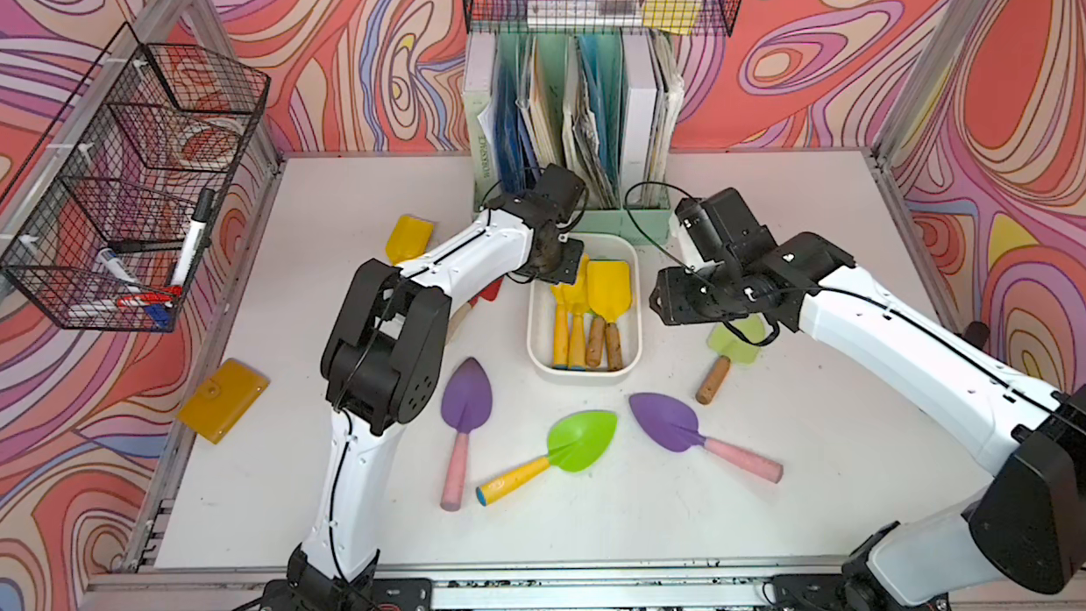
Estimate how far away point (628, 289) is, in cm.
100.2
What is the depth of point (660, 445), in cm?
86.9
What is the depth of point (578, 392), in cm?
92.6
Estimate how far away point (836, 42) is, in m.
1.093
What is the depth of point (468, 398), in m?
0.917
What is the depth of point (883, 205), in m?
1.161
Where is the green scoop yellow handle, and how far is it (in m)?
(576, 443), 0.878 m
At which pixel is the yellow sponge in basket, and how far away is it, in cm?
(664, 10), 92.7 cm
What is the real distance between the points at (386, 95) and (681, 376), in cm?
70.6
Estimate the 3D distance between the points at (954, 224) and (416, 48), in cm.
94.7
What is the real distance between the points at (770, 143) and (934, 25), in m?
0.332
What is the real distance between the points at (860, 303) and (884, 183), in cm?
81.0
